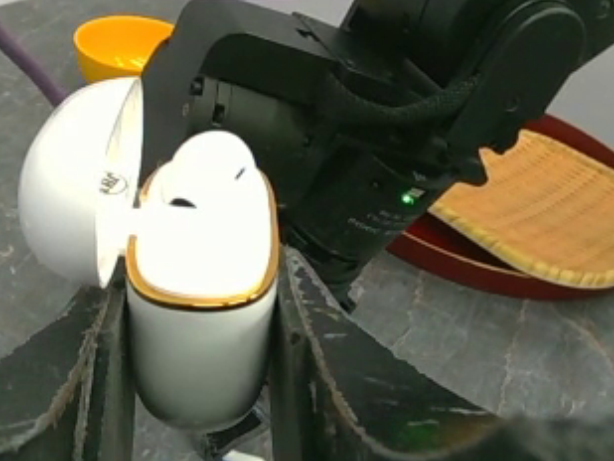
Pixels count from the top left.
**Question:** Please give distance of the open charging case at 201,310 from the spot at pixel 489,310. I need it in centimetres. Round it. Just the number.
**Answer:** 48

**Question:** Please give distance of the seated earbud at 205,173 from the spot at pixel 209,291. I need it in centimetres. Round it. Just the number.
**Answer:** 3

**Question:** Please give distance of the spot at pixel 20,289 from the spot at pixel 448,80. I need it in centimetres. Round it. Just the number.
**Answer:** 32

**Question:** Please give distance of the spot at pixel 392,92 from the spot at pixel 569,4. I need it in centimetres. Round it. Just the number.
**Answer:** 6

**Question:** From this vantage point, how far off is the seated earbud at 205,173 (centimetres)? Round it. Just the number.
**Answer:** 13

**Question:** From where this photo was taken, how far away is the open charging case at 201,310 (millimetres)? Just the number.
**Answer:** 105

